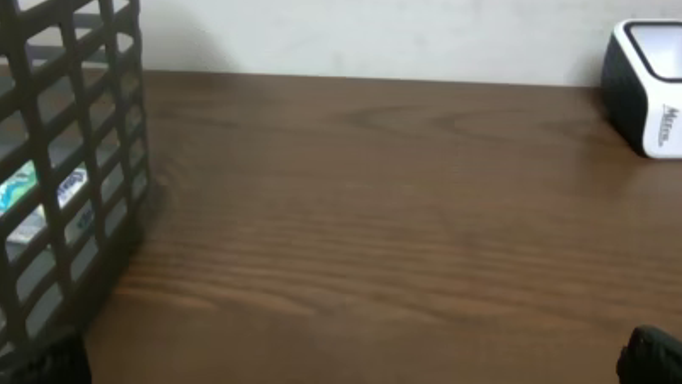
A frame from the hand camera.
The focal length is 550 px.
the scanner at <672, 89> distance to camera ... 44.1 centimeters
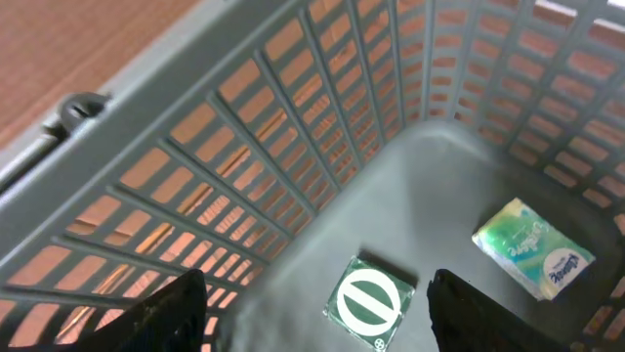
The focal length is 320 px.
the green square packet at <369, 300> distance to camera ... 28.5 centimeters
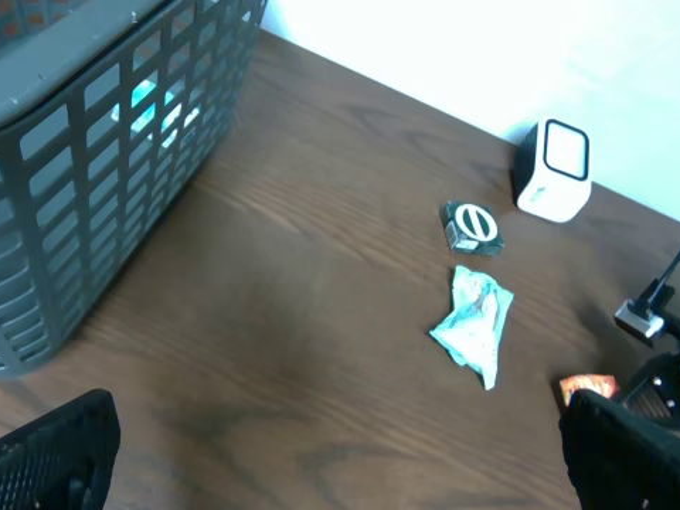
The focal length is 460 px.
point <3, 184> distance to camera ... 16.7 centimeters
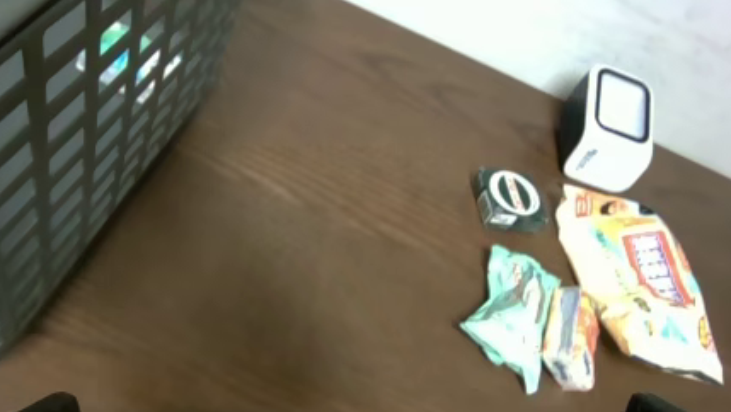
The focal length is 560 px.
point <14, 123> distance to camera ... 20.7 centimeters
